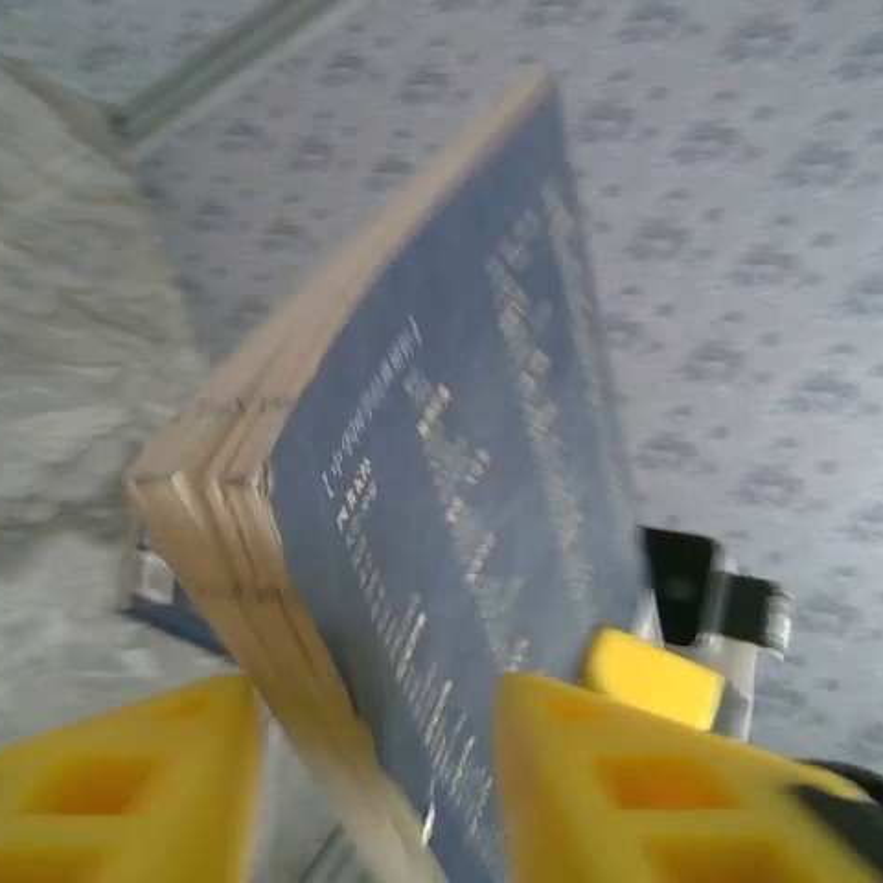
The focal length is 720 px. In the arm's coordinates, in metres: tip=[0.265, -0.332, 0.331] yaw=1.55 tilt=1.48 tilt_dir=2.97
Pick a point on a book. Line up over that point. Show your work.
Book: pixel (449, 517)
Where the gripper would land: (374, 714)
Error right in the picture ~ -0.003 m
Error up in the picture ~ 0.028 m
Picture right, in the arm's axes = (cos(yaw), sin(yaw)) = (cos(1.55), sin(1.55)) = (0.021, 1.000)
Picture up, in the arm's axes = (-sin(yaw), cos(yaw)) = (-1.000, 0.021)
Move = error right * picture right + error up * picture up = -0.003 * (0.021, 1.000) + 0.028 * (-1.000, 0.021) = (-0.028, -0.002) m
Target = tip + move = (0.265, -0.332) + (-0.028, -0.002) = (0.237, -0.334) m
Distance to move = sqrt((-0.028)**2 + (-0.002)**2) = 0.028 m
Lined up to begin with (within 0.02 m)? 0.028 >= 0.02, so no
